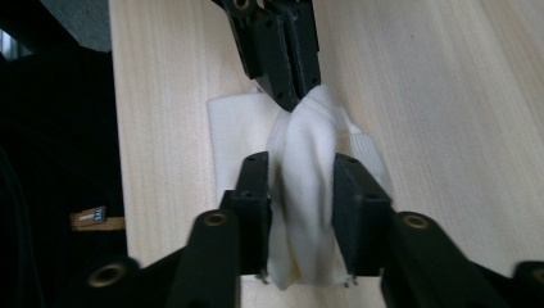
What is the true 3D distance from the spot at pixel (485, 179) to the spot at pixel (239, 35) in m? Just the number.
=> 0.127
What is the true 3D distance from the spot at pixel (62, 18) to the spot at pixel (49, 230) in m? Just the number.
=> 1.152
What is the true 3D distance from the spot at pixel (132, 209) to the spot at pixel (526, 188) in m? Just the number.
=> 0.193
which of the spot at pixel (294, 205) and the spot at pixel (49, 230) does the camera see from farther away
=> spot at pixel (49, 230)
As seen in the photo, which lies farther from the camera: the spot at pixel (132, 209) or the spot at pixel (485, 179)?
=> spot at pixel (132, 209)
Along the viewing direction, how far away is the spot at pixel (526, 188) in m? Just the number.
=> 0.125
